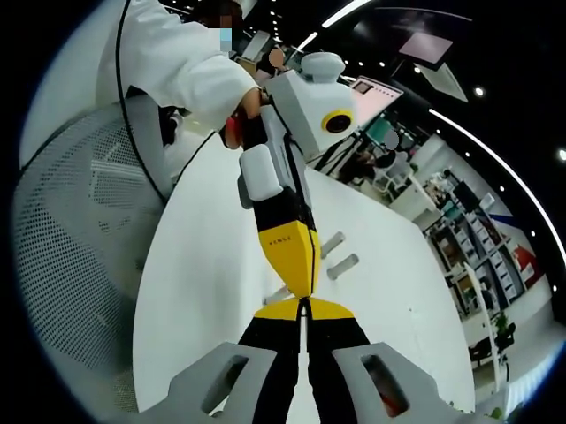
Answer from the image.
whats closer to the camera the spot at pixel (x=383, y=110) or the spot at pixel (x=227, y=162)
spot at pixel (x=227, y=162)
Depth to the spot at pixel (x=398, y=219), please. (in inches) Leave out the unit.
32.1
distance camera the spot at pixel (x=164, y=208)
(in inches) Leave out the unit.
10.2
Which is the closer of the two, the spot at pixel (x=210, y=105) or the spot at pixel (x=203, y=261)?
spot at pixel (x=210, y=105)
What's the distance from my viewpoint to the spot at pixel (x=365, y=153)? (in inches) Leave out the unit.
86.7
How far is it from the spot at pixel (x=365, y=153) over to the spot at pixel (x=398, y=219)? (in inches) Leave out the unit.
65.6
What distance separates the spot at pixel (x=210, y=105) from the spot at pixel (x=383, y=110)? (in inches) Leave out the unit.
23.7
